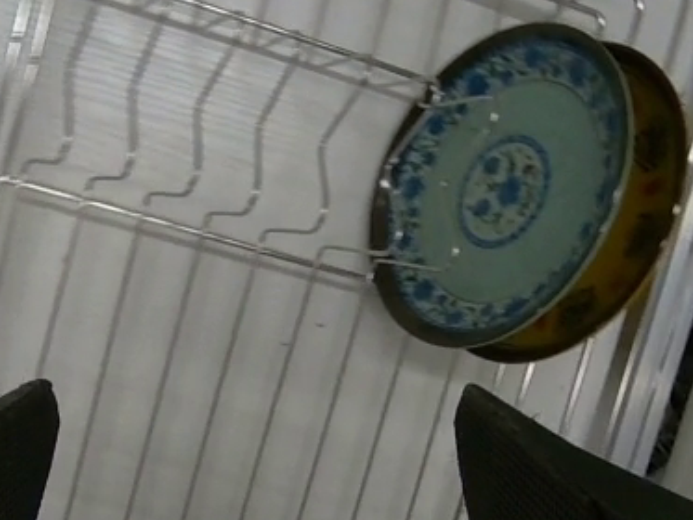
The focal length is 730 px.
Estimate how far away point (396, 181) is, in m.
0.390
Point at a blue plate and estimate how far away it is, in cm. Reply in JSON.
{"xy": [504, 175], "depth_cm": 33.4}
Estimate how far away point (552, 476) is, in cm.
9.5
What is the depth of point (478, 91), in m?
0.356
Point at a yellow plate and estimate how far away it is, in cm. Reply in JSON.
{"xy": [615, 277], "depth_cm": 29.6}
